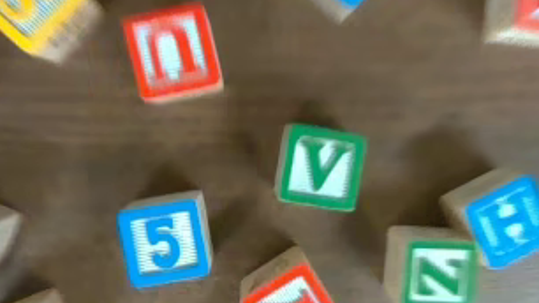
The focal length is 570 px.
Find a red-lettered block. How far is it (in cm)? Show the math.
Location: (169, 44)
Endpoints: (163, 11), (182, 97)
Apparent size = √((182 - 163)² + (97 - 11)²) = 88 px
Physical size ≈ 3.2 cm
Depth = focal length · physical size / apparent size = 570 · 3.2 / 88 = 20.7 cm
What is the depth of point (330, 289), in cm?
26.1
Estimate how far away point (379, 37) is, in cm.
25.1
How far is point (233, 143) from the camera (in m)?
0.25
